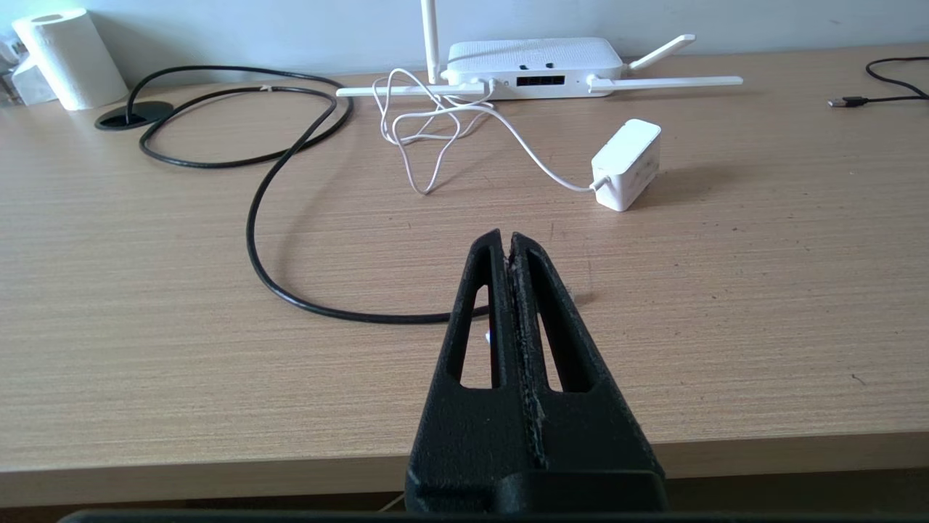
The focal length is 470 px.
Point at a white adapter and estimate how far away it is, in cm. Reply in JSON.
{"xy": [627, 165], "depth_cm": 35.2}
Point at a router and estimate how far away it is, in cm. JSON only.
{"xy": [532, 61], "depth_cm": 57.4}
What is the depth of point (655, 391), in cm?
25.4
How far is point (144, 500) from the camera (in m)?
0.258
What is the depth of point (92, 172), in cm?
47.8
